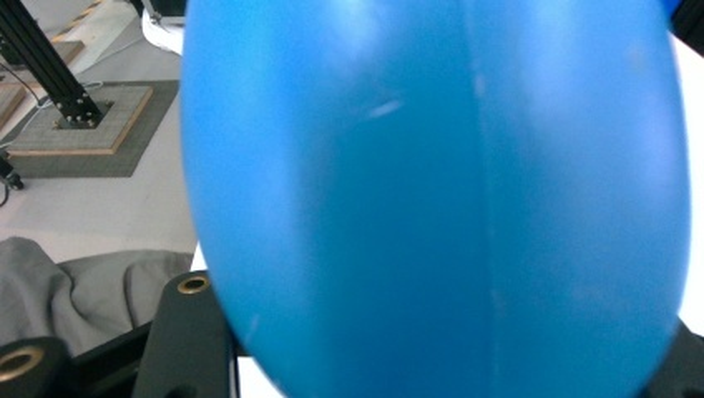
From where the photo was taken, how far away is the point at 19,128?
4.635 ft

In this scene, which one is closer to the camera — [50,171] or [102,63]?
[50,171]

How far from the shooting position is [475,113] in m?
0.044

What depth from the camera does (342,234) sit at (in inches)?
1.85

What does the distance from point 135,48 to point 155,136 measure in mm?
774

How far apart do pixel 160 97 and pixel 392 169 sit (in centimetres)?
176.4

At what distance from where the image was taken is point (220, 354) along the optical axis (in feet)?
0.209

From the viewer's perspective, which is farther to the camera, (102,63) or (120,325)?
(102,63)

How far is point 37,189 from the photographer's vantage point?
1.225 metres

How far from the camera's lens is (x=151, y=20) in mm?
1765

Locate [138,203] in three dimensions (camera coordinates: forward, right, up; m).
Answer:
(1.173, -0.693, -0.011)

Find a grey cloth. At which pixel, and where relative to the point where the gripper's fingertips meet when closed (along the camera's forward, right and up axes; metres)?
[82,291], offset (0.230, -0.266, -0.079)

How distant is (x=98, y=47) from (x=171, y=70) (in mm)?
533

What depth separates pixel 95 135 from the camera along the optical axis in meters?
1.357

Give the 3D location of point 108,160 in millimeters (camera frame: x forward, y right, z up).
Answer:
(1304, -881, 146)

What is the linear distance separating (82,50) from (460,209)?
7.861 feet

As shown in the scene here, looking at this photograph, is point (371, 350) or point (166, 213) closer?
point (371, 350)

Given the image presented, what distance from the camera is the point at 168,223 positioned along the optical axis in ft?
3.663

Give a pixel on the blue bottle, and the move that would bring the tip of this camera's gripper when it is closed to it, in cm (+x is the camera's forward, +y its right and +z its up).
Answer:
(440,191), offset (-6.7, 0.2, 0.9)
